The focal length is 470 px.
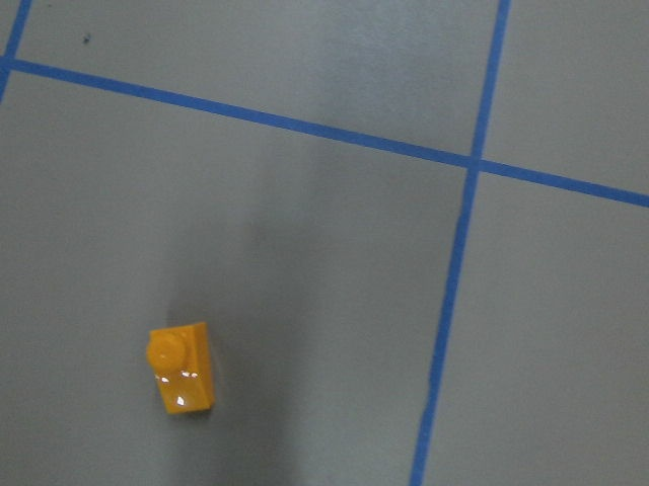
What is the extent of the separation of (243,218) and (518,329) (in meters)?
0.24

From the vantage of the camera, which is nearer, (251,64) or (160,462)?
(160,462)

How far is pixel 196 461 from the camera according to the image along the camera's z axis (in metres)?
0.36

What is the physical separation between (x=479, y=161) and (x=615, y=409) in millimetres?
223

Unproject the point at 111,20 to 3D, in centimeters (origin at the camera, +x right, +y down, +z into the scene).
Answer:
(-18.3, -18.8, 39.8)

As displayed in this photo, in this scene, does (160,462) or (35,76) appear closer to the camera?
(160,462)

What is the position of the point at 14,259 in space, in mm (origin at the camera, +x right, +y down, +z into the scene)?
(-250, 15, 376)

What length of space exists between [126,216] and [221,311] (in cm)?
11.0

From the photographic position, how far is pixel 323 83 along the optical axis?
0.39m

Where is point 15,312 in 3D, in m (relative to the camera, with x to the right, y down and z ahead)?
(-0.246, 0.056, 0.371)

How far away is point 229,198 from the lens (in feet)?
1.25

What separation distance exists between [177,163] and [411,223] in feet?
0.65

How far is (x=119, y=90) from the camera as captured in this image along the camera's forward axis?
391 millimetres

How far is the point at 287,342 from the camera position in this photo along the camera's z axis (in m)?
0.37

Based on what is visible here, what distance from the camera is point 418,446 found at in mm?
363

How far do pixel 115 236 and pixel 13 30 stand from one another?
0.20 meters

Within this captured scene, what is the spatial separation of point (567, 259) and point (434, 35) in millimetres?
217

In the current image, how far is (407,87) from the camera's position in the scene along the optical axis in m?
0.39

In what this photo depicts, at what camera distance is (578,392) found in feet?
1.21

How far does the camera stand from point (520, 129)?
1.280ft
